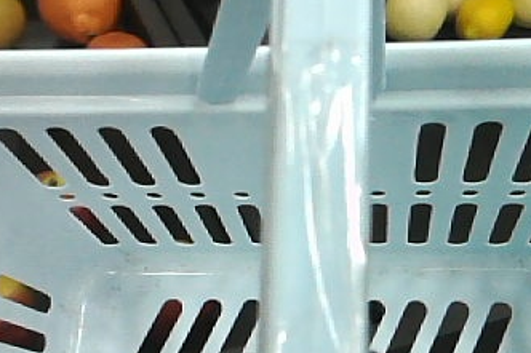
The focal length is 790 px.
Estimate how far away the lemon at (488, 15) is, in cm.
96.7
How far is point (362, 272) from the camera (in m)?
0.097
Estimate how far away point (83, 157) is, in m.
0.264
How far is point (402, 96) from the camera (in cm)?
21.8
